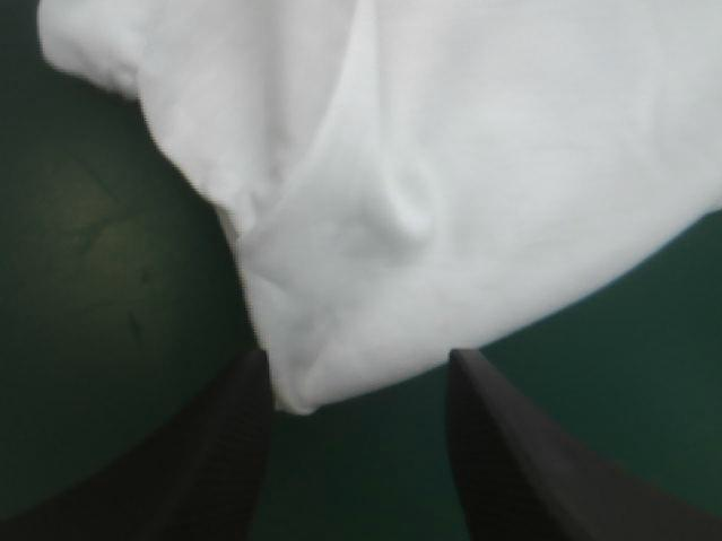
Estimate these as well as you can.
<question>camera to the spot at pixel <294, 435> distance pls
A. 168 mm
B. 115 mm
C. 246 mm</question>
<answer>A.</answer>
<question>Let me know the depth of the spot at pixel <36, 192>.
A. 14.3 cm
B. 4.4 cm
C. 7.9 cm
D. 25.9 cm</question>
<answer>A.</answer>
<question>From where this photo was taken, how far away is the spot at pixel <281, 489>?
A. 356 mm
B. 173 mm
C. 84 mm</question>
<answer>B.</answer>
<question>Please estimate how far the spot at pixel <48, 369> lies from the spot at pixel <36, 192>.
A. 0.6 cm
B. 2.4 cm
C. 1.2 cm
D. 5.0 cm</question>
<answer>D.</answer>
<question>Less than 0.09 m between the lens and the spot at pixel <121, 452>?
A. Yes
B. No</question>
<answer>B.</answer>
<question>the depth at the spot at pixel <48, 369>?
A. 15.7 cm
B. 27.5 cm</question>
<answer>A.</answer>
